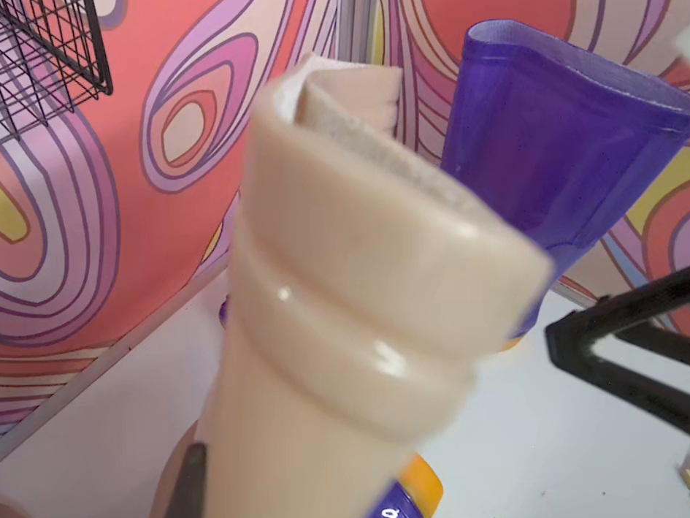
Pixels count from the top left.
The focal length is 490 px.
deeper object, pixel (608, 93) vs pixel (40, 307):
Pixel (40, 307).
deeper object, pixel (586, 324) vs pixel (117, 253):
Pixel (117, 253).
deeper object, pixel (177, 150) vs pixel (15, 260):
Pixel (177, 150).
straight-line distance pixel (608, 93) to pixel (128, 494):
19.0 inches.
viewer distance to pixel (128, 494):
17.2 inches.
